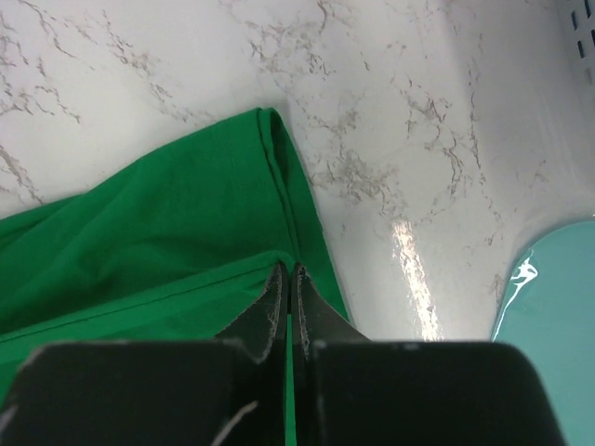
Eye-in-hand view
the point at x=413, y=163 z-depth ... 0.168 metres.
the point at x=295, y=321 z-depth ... 0.090 metres.
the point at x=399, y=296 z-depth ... 0.177 metres.
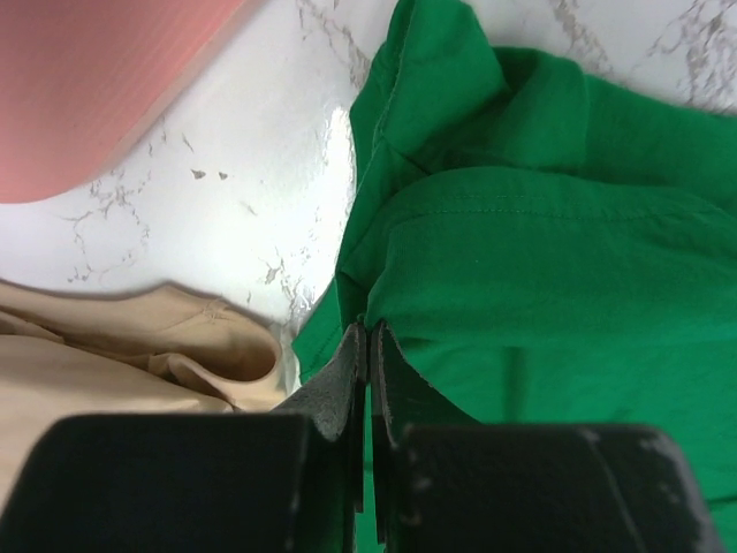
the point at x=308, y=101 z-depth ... 0.221 metres.
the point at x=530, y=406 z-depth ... 0.262 metres.
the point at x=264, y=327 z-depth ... 0.269 metres.
